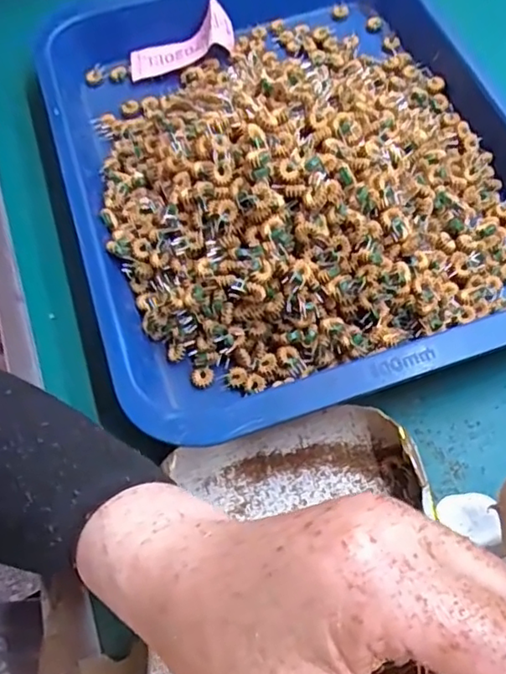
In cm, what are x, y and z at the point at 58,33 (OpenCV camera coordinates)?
(-14.1, -22.1, 49.5)

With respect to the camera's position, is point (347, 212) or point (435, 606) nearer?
point (435, 606)

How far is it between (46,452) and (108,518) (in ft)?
0.165

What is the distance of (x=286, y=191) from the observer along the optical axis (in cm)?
33.7

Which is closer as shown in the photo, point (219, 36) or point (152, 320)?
point (152, 320)

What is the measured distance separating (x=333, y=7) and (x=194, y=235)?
28.8 cm

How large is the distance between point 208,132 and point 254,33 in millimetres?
210

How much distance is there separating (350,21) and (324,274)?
0.290 metres

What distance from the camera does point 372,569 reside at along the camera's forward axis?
0.140 m

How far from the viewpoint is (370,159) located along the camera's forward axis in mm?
350

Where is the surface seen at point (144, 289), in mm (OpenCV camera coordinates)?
(-66, -28, 390)

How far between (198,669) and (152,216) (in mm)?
287

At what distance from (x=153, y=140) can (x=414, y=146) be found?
177mm

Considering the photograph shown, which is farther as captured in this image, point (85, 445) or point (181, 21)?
point (181, 21)

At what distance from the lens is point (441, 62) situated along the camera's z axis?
45.9cm

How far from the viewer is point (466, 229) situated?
373 mm

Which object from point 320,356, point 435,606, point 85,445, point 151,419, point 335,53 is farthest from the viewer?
point 335,53

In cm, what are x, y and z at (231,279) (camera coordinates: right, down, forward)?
(-1.1, -3.0, 33.9)

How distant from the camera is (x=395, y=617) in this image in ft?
0.440

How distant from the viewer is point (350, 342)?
1.118ft

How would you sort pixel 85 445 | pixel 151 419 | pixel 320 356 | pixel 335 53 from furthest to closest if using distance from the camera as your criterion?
1. pixel 335 53
2. pixel 320 356
3. pixel 151 419
4. pixel 85 445

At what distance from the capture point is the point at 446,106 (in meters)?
0.449

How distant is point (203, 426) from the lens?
0.308m
